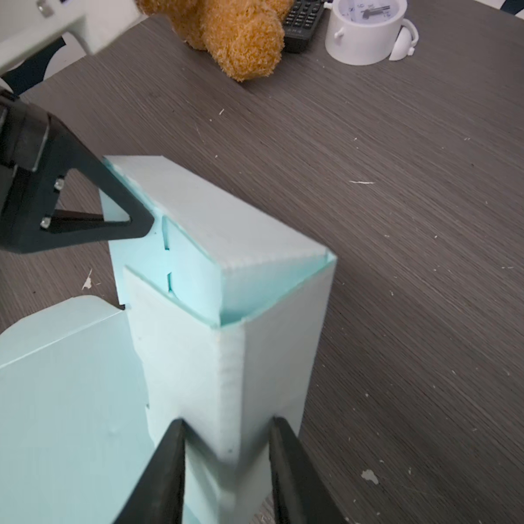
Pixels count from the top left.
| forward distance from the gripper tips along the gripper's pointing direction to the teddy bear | 32.0 centimetres |
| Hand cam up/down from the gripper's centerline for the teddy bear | Up |
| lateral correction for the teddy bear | Right |
